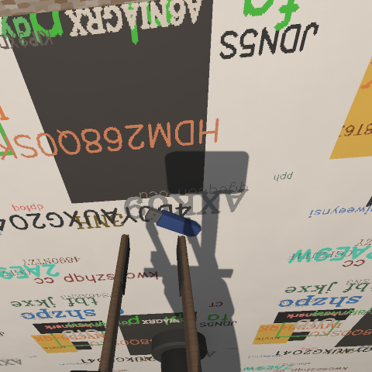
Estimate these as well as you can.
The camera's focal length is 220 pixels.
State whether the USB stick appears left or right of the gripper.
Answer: My answer: right.
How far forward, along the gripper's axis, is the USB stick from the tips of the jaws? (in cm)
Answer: 4.7 centimeters in the pointing direction.
